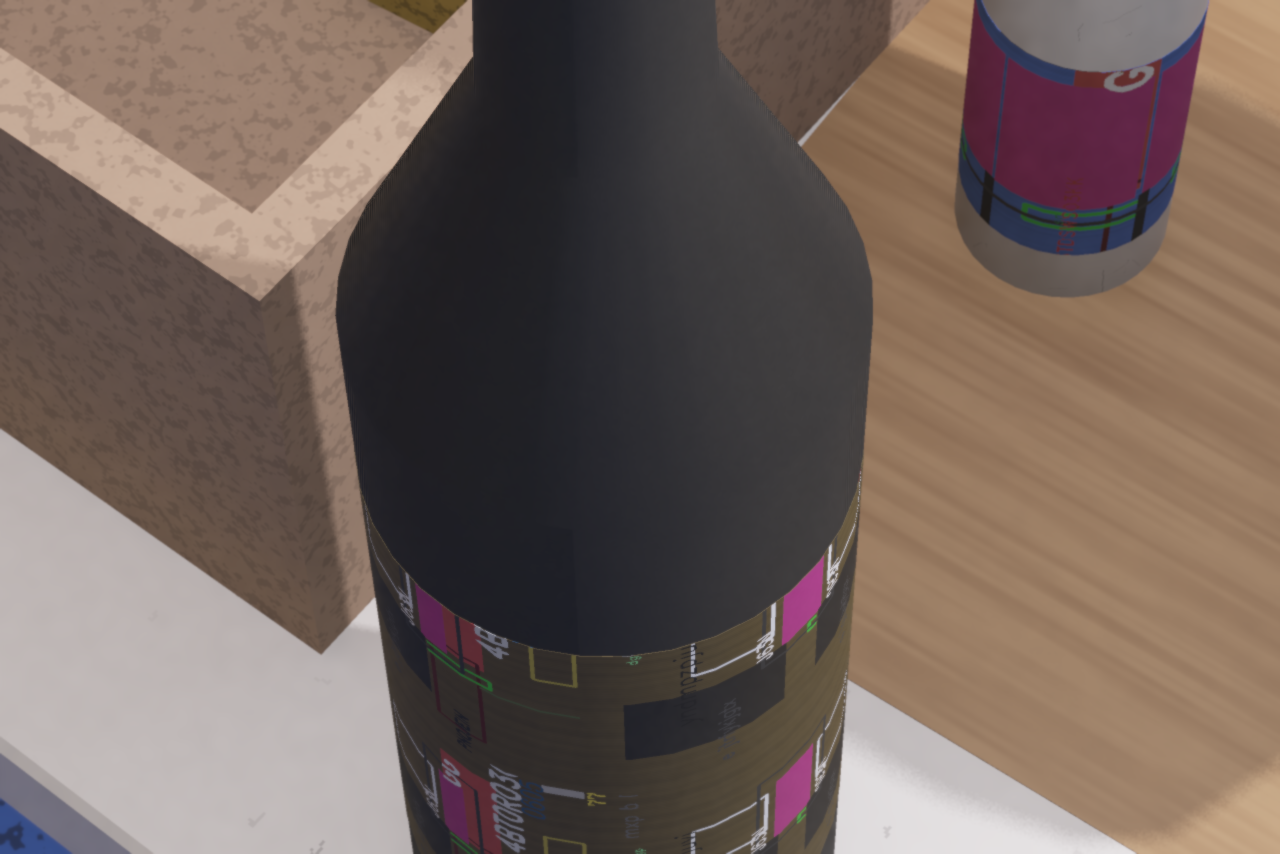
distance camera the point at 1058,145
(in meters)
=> 0.715
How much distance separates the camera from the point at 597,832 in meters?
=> 0.595
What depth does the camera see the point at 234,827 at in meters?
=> 0.698
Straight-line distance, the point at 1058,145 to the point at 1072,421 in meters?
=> 0.059
